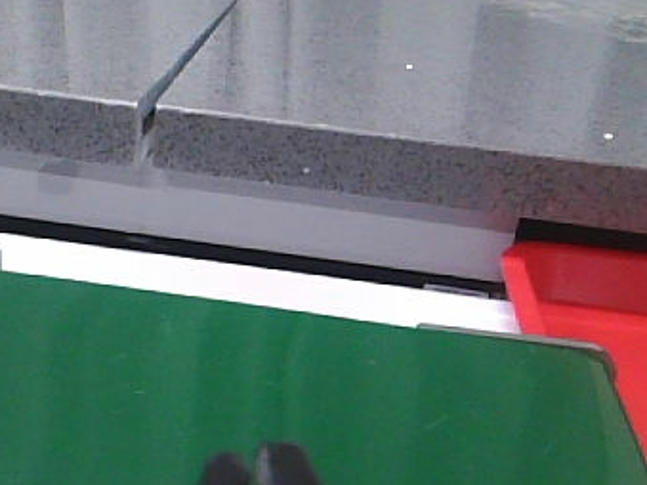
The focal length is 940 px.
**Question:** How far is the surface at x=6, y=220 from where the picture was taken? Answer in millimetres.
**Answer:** 580 millimetres

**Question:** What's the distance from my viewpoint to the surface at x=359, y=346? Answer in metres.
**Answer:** 0.367 metres

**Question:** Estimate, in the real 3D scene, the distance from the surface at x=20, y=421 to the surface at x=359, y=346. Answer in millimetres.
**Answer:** 133 millimetres

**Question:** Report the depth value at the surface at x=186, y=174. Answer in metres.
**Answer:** 0.550 metres

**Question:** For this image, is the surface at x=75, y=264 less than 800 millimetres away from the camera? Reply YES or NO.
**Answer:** YES

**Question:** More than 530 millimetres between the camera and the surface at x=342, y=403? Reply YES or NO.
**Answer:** NO

